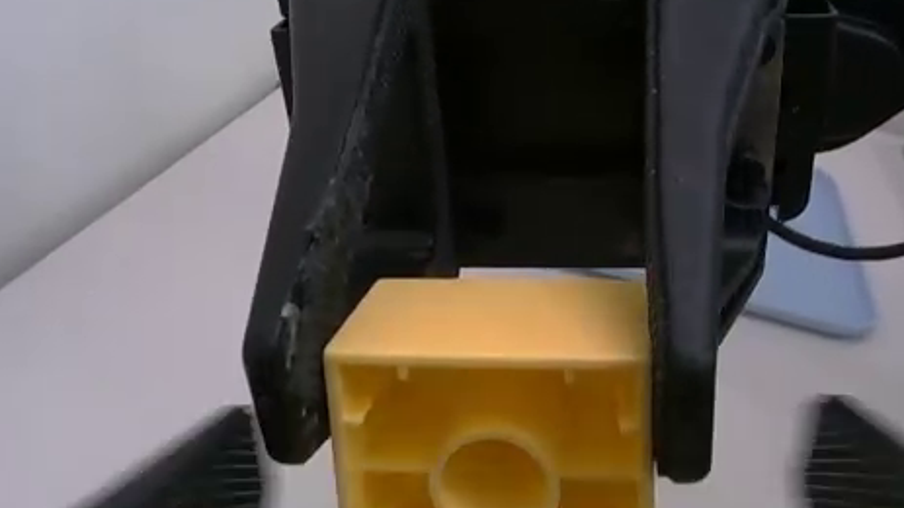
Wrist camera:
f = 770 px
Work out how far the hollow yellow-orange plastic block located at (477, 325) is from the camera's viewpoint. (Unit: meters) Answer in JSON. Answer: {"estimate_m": 0.078}
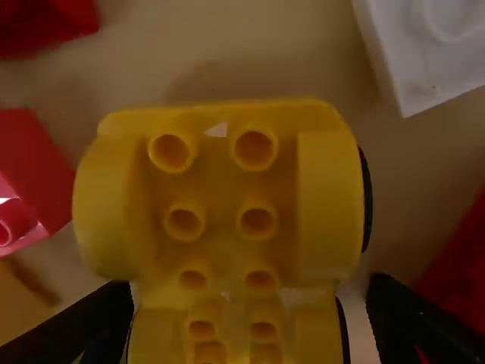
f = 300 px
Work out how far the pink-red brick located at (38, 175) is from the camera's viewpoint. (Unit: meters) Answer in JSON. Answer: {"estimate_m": 0.078}
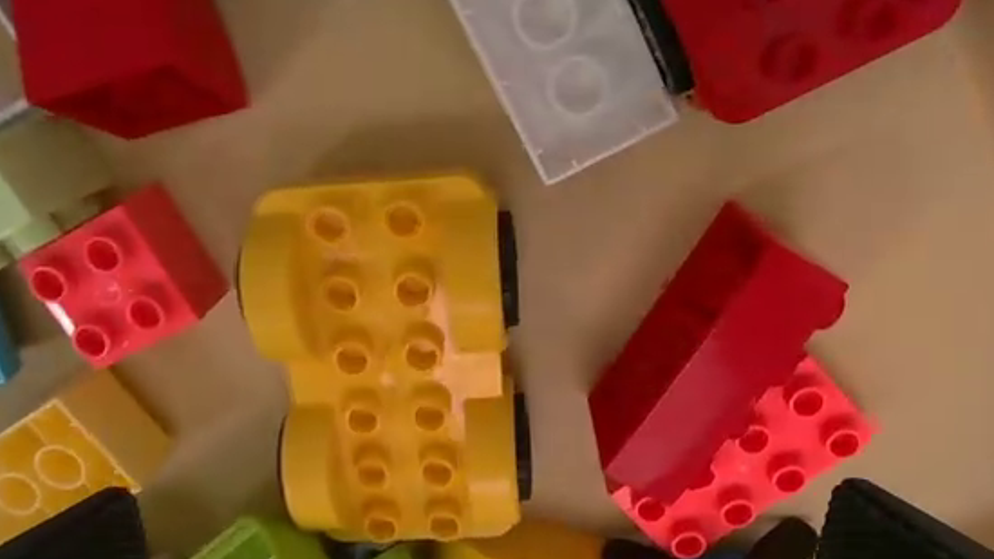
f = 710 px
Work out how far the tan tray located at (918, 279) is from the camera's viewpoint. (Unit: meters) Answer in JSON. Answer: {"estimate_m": 0.174}
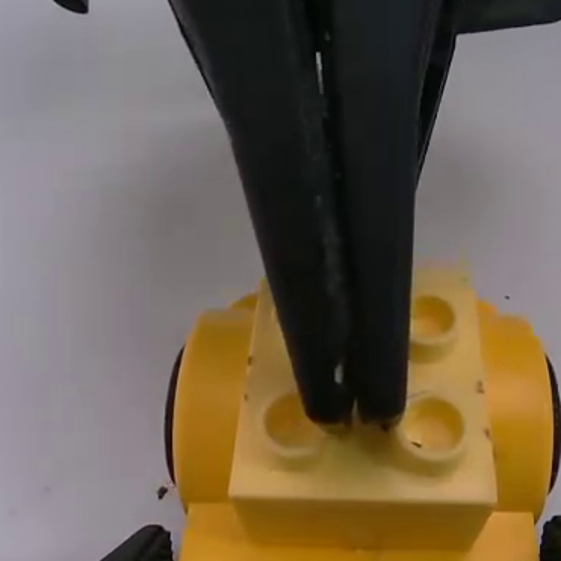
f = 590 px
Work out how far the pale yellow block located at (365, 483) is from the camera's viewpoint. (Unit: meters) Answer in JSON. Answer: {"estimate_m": 0.069}
